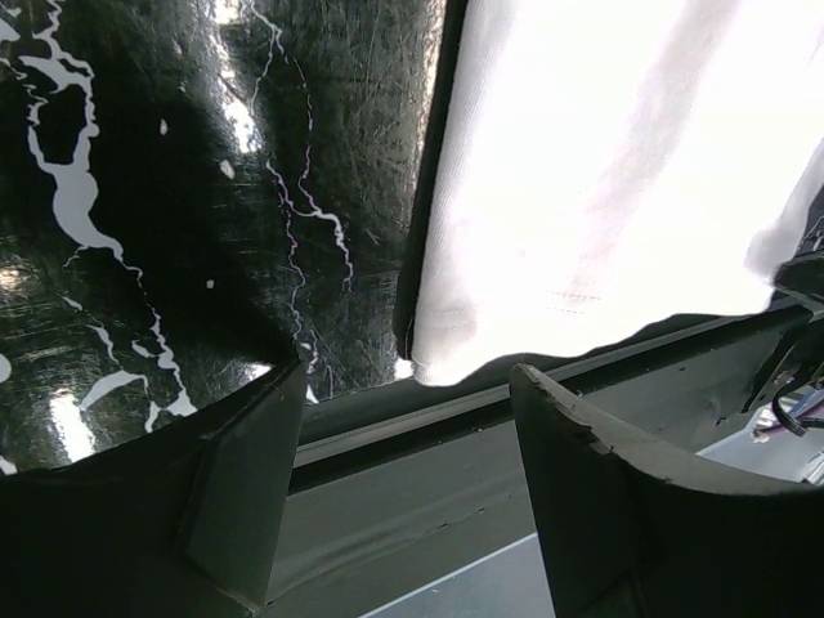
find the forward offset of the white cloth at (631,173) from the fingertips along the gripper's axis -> approximately 57 mm
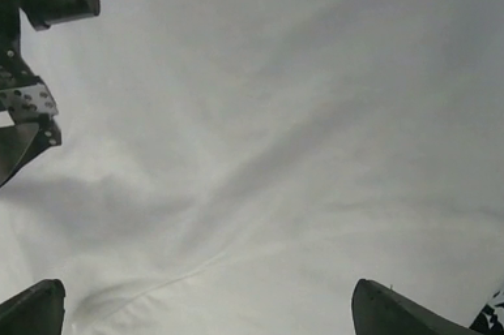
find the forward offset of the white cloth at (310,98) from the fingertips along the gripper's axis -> approximately 96 mm
